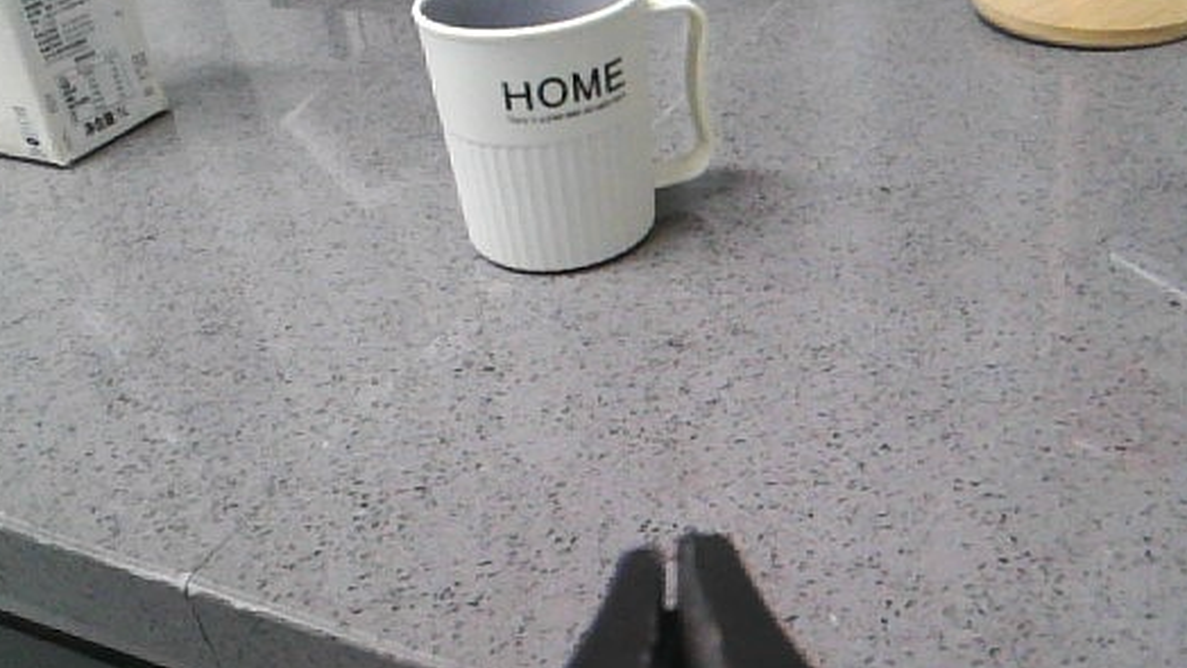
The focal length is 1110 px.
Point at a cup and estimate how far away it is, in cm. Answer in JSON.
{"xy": [533, 46], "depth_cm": 36.7}
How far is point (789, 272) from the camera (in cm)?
41.6
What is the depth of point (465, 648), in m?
0.282
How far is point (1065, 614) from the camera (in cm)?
27.6
